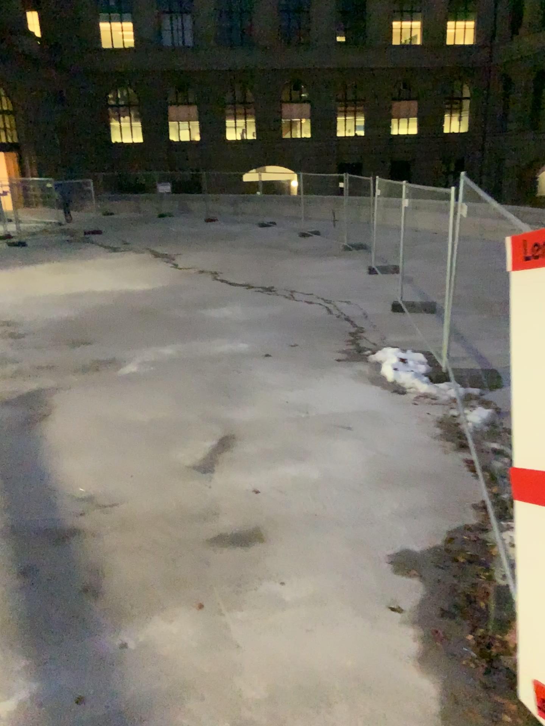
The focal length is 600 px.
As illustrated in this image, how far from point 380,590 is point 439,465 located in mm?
1537

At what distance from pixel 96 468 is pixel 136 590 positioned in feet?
5.09

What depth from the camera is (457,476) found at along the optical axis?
4.61 metres

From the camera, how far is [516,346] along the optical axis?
264 cm

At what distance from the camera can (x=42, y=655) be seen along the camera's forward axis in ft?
10.2

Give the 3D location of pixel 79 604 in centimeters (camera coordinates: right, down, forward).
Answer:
(-109, 141, 343)

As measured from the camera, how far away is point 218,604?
342 centimetres

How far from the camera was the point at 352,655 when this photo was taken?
10.0ft

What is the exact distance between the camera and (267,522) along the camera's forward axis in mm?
4137

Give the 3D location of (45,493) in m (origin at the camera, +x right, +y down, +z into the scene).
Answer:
(-1.69, 1.03, 4.52)

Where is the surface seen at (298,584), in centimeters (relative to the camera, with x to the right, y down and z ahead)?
(16, 135, 356)

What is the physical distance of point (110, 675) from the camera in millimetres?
2975

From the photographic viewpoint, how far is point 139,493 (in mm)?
4492

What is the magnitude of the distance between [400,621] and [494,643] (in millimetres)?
476

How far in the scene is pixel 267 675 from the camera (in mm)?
2963

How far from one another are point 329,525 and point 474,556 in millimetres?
936
